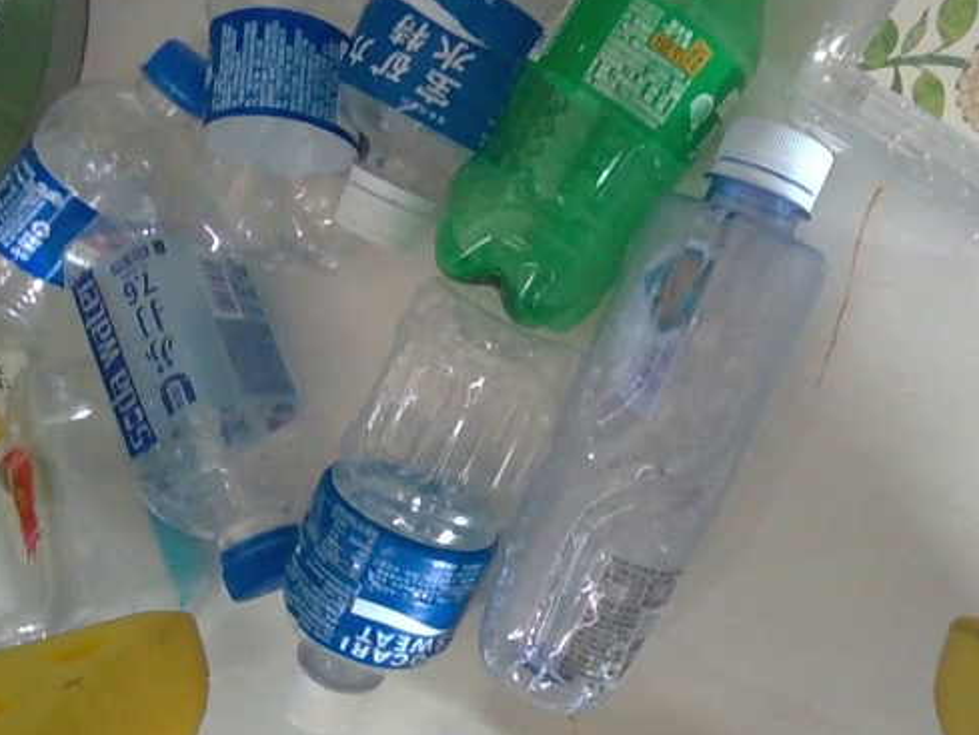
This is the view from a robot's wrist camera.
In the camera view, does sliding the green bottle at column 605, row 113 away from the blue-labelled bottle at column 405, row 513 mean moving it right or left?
Right
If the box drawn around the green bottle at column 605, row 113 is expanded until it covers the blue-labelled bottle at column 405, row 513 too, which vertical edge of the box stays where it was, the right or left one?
Right
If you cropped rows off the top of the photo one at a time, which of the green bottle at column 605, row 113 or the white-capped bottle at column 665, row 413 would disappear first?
The green bottle
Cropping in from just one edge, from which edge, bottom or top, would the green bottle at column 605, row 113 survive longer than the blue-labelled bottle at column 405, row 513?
Bottom
